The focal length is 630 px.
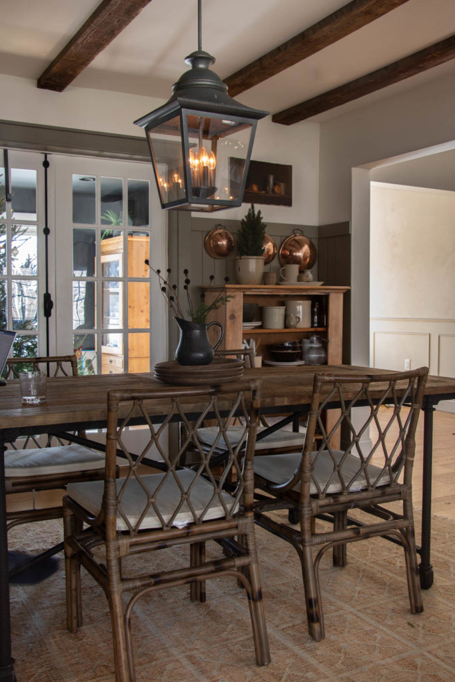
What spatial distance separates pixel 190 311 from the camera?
4.45m

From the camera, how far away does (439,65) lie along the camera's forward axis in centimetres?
376

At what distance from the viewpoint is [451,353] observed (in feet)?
23.5

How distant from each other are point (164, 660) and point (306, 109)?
377cm

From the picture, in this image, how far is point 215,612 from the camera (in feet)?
7.73

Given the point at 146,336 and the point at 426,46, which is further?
the point at 146,336

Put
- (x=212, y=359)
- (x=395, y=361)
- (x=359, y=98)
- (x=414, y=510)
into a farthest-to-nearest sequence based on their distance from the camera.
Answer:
(x=395, y=361), (x=359, y=98), (x=414, y=510), (x=212, y=359)

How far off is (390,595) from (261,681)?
80cm

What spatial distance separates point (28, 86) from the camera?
13.1 feet

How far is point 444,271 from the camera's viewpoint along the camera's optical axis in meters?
7.37

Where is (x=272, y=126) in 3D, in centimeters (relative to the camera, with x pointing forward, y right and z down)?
(488, 35, -166)

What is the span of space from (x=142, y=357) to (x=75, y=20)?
7.33 feet

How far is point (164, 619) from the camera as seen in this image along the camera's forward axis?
2305mm

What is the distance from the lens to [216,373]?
2.36m

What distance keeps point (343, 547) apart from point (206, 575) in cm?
109

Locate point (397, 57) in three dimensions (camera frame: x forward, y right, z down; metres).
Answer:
(3.70, 1.00, -1.67)

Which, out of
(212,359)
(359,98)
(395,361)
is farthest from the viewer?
(395,361)

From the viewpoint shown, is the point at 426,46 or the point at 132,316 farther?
the point at 132,316

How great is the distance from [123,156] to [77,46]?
1144 millimetres

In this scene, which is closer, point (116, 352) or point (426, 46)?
point (426, 46)

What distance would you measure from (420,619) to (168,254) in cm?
305

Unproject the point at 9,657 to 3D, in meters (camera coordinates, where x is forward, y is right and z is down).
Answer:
(1.87, -0.65, 0.94)

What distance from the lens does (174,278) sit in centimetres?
455
